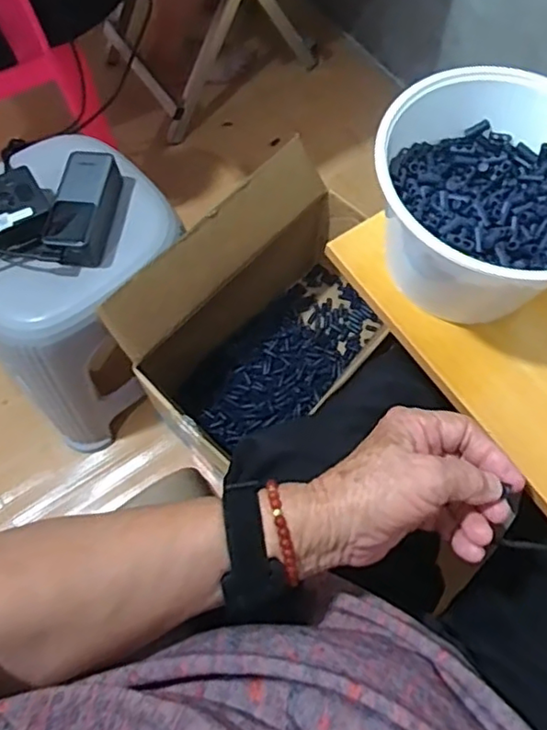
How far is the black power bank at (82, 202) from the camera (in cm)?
70.0
